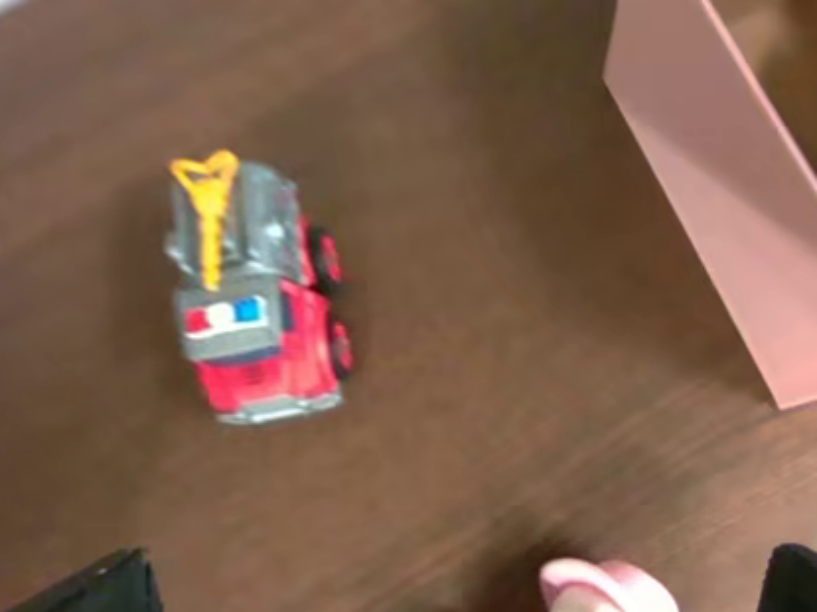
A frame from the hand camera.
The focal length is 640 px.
[request] As a diptych made by cutting this image in two, which panel omits the red toy fire truck, right or left?
[reply] right
[request] Would the left arm have the shorter reach to the red toy fire truck, if arms stood at the photo's left and right edges?
[reply] yes
